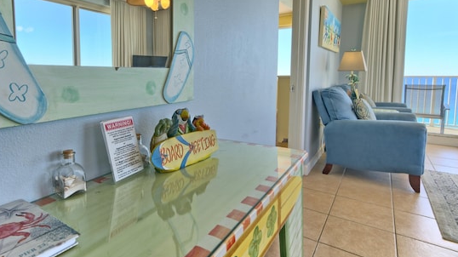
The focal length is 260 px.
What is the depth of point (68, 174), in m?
0.61
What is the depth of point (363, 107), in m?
2.78
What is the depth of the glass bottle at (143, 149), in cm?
81.6
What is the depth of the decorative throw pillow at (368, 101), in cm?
352.5
